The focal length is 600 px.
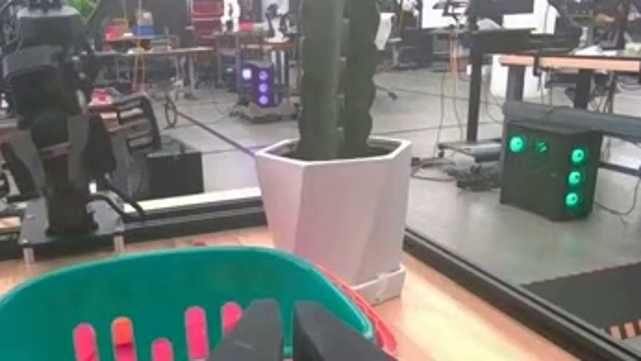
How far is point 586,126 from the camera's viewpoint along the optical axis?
10.289 ft

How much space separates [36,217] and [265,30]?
4.407m

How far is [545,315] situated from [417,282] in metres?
0.137

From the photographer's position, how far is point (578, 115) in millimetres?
3247

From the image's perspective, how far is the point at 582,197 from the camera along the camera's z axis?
10.514 feet

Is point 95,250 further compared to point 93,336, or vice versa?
point 95,250

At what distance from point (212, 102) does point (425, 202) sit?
2013mm

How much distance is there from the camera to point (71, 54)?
55.6cm

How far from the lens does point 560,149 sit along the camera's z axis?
3.142 m

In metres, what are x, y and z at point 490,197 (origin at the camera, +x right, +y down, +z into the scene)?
(0.959, 0.103, 3.614)

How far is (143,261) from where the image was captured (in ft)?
1.352

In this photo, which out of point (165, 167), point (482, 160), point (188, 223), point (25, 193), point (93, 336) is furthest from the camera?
point (482, 160)

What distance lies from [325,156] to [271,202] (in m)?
0.068

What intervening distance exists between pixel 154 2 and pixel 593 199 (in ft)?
10.929

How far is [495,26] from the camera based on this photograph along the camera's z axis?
378.9 centimetres

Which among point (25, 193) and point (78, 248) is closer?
point (25, 193)

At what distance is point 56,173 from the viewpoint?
52.8 centimetres

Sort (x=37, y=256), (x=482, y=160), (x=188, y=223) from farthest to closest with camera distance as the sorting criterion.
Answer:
(x=482, y=160)
(x=188, y=223)
(x=37, y=256)

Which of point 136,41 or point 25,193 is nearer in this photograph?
point 25,193

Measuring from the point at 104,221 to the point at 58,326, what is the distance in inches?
13.60

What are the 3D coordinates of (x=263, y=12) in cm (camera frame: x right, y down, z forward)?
(-47.8, -136.4, 494.0)

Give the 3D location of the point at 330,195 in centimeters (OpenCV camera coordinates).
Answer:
(0.7, 1.3, 52.1)

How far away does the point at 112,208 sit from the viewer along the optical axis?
2.407 feet
